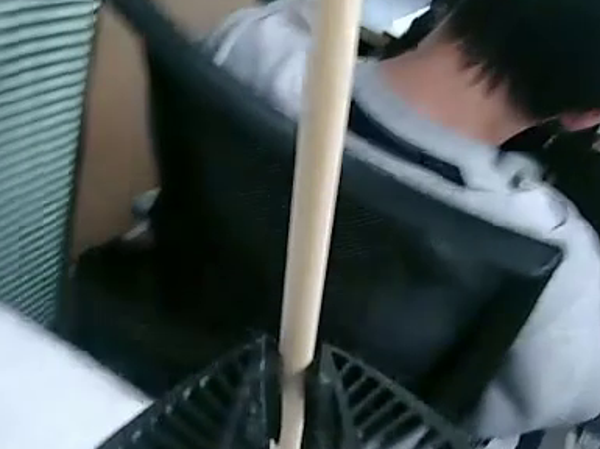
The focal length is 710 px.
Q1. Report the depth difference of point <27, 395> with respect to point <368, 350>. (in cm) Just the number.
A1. -12.5

